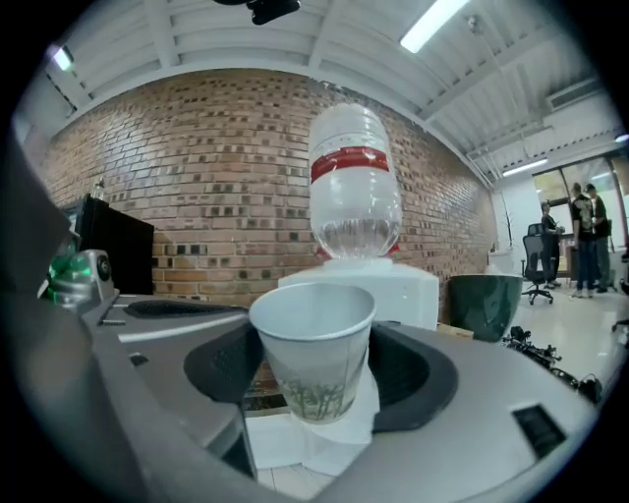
Input: What distance is pixel <406, 145> from the camera at? (in metres) Round it. Just the number.
Output: 1.10
Input: Determine whether pixel <433, 273> or pixel <287, 182> is closer to the camera.
Output: pixel <287, 182>
Input: distance from camera to pixel <379, 170>? (in metres) Round it. Just the number.
Output: 0.28
Input: please estimate depth for pixel <432, 168>
(in metres) Round it. Just the number.
Output: 1.22
Input: Along the viewing direction, how far away is pixel <215, 259>? (in metres) Round it. Just the number.
Output: 0.59
Input: Tell me the distance between pixel <432, 168> and pixel <433, 273>. (in metres) Round it. Just the number.
Output: 1.11
Input: i need the depth for pixel <350, 301>
(in metres) Round it. Just the number.
Output: 0.09
